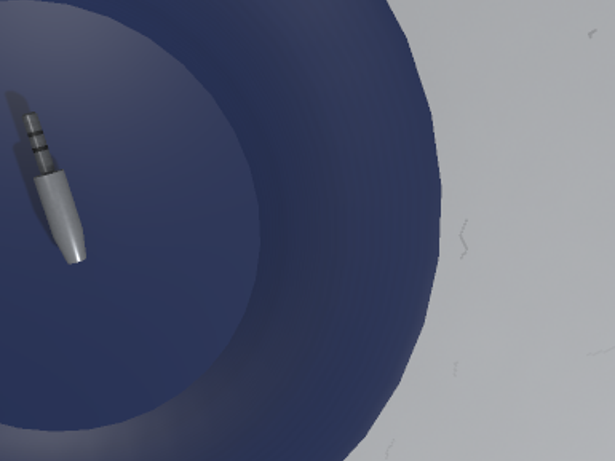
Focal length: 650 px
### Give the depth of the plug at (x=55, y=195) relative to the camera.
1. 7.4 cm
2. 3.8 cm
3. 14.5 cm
3

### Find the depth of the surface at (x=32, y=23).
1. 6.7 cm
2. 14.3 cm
2

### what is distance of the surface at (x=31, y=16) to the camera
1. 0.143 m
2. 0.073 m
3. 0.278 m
1

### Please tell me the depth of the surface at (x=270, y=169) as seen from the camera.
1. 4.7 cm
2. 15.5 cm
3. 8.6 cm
2

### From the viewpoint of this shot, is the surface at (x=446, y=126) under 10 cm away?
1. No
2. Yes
1

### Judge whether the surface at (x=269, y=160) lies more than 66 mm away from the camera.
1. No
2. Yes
2

